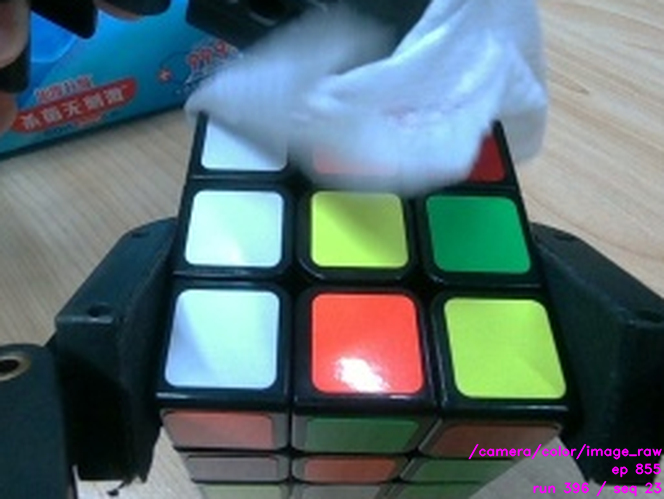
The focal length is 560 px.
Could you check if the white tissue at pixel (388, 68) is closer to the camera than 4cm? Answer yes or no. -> no
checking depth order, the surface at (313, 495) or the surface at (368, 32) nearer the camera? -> the surface at (368, 32)
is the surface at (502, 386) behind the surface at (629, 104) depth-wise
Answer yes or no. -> no
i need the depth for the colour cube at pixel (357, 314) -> roughly 8.2cm
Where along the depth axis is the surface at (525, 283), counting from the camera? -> roughly 8.7cm
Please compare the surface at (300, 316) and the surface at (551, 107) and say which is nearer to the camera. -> the surface at (300, 316)
